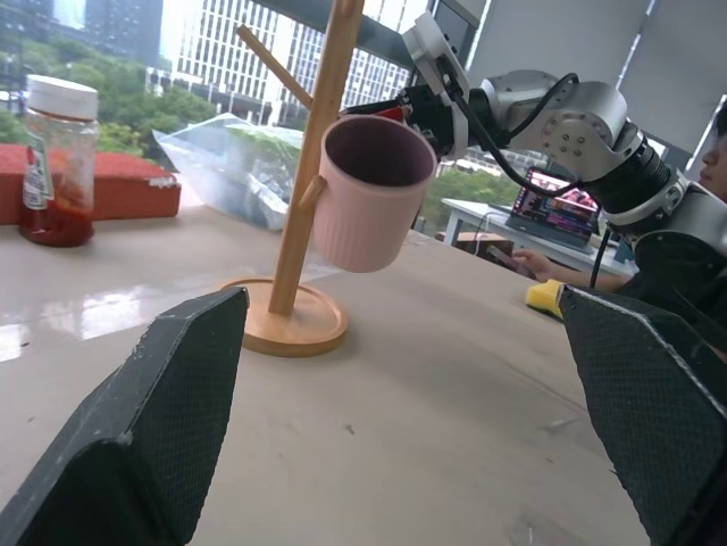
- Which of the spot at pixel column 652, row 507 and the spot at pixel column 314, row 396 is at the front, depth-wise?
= spot at pixel column 652, row 507
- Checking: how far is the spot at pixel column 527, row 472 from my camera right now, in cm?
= 28.9
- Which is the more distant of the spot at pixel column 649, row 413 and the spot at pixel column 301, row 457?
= spot at pixel column 301, row 457
